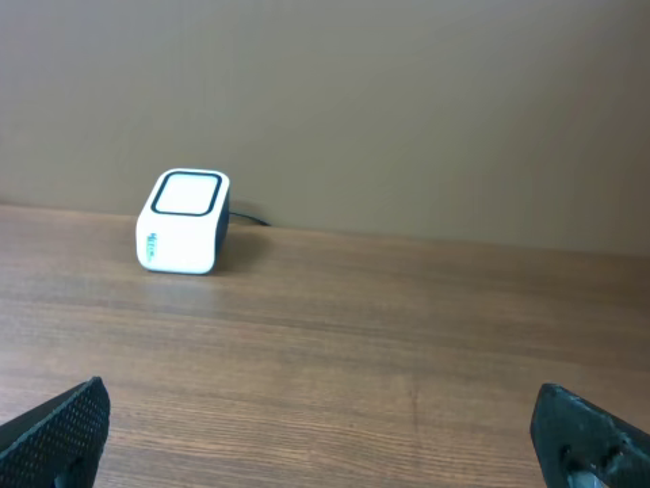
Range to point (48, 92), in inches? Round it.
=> 23 in
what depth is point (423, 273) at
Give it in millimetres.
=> 546 mm
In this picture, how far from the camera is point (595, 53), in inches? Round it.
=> 21 in
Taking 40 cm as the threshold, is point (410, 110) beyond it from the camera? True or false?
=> true
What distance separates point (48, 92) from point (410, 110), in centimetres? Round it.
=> 48 cm
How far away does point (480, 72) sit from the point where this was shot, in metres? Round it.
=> 0.54 m
